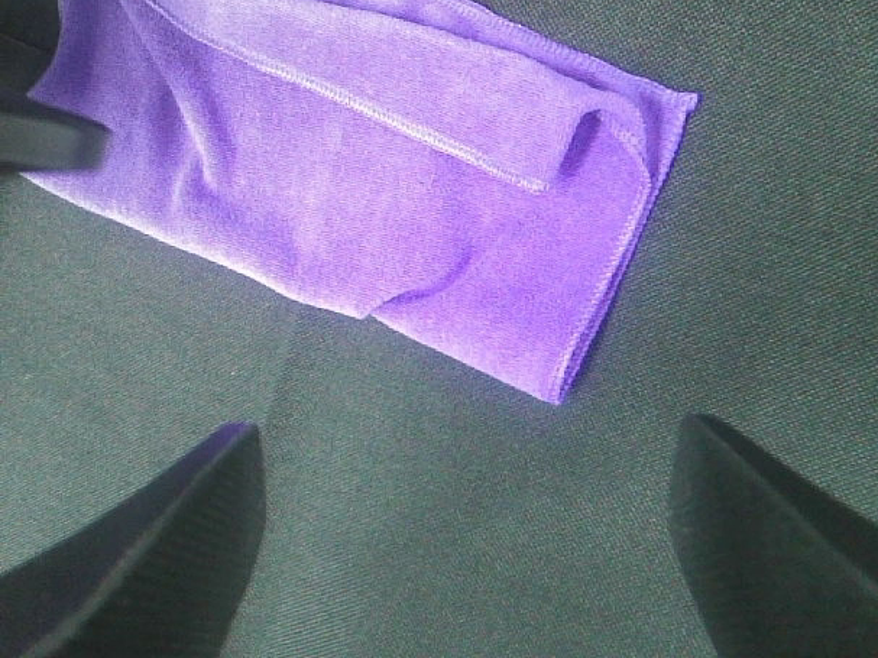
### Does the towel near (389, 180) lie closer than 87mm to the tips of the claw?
no

